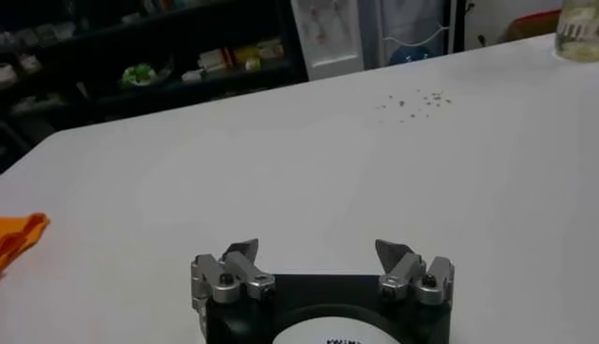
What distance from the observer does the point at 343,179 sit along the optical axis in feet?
1.310

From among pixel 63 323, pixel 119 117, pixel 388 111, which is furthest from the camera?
pixel 119 117

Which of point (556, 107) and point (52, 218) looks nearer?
point (556, 107)

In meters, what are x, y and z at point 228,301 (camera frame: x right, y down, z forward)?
(-0.037, 0.065, 0.154)

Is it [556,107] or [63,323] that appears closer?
[63,323]

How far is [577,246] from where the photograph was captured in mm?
264

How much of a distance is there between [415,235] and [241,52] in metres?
1.789

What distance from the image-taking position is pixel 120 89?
198.6 cm

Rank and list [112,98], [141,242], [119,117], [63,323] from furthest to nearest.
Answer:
[119,117] > [112,98] > [141,242] > [63,323]

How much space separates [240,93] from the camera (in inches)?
80.85

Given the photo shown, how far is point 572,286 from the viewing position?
24.3 cm

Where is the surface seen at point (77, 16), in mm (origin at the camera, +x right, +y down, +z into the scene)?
(-1263, -879, 1700)

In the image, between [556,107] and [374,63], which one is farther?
[374,63]

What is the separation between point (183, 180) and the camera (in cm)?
48.6

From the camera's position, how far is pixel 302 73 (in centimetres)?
171.7

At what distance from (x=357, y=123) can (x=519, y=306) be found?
31.9cm

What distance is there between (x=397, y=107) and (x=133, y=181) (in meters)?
0.459

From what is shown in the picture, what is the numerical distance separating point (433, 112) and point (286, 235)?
29.2 centimetres

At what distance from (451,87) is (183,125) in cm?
51.1

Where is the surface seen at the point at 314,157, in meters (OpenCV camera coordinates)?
(0.017, -0.023, 0.449)

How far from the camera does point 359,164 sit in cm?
41.4

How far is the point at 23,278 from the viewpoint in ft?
1.329

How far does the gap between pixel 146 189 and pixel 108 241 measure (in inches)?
4.03
